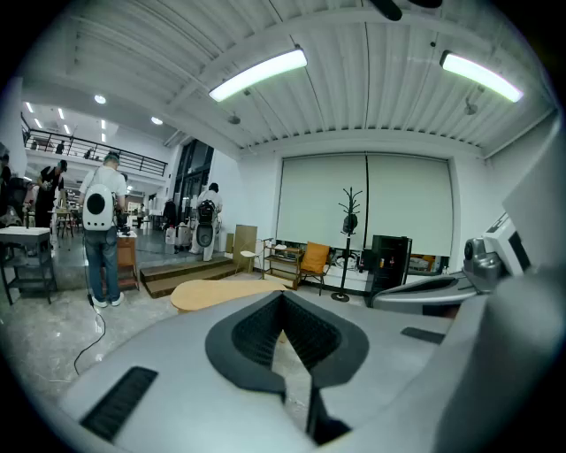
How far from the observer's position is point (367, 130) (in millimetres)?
1893

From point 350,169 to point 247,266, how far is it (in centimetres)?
300.3

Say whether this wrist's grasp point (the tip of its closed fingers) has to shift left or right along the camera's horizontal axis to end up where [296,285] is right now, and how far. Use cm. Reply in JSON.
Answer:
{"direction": "right", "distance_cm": 24.2}

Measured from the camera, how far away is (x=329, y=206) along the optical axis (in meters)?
2.49

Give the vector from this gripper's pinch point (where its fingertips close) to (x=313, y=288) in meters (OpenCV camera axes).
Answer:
(0.562, 1.092, 2.163)

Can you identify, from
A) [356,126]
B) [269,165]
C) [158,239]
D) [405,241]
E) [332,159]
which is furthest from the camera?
[158,239]

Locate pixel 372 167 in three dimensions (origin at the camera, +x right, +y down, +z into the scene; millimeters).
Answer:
(1738, -1125, 2163)

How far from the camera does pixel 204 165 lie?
14.320 ft

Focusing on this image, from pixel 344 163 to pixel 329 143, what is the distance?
487mm

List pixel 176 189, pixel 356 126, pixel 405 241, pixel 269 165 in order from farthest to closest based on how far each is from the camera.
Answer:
pixel 176 189 → pixel 269 165 → pixel 356 126 → pixel 405 241

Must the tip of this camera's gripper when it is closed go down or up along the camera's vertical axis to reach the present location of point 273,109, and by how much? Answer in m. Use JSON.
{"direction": "up", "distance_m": 1.986}

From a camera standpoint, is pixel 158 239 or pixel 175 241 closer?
pixel 175 241

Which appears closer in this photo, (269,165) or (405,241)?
(405,241)

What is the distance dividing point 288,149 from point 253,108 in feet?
3.64

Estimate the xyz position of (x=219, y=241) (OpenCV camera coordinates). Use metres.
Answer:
(-1.530, 0.389, 3.096)

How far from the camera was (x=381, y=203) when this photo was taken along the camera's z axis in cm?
209.5

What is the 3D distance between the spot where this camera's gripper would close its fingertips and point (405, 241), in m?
2.15

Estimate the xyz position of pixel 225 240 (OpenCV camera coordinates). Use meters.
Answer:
(-1.429, 0.358, 3.243)

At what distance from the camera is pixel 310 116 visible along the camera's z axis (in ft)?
6.24

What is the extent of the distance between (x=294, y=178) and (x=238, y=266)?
2294mm

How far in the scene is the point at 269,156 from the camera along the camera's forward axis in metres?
2.89

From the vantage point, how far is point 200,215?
231.1 centimetres

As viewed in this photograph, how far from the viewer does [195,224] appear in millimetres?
2364

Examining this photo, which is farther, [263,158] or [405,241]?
[263,158]

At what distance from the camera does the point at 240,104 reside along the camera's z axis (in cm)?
166.5

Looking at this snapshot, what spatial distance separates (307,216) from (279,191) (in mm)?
845

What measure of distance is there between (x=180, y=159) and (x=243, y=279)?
699.0 cm
